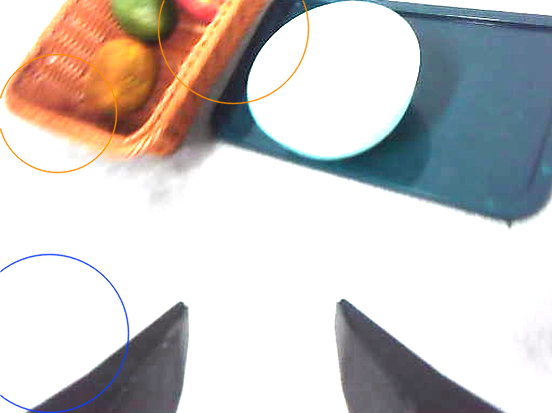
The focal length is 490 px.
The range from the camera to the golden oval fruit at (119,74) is 43.5 cm.
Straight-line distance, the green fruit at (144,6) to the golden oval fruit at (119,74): 7.0 cm.
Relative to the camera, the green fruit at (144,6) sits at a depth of 44.6 cm.
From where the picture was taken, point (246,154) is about 41.1 cm away.
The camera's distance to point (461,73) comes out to 37.5 cm.
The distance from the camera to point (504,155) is 33.8 cm.
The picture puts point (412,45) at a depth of 33.1 cm.
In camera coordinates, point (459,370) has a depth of 29.8 cm.
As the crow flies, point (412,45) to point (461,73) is 6.6 cm.
